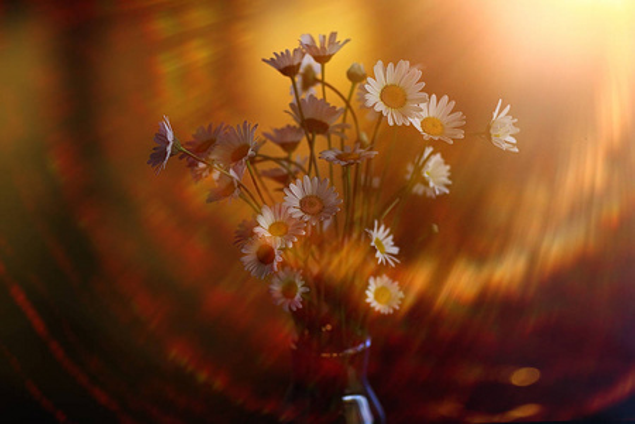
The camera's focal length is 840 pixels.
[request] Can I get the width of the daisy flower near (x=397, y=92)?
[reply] 1.6 inches.
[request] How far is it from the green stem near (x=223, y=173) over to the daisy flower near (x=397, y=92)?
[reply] 4.5 inches.
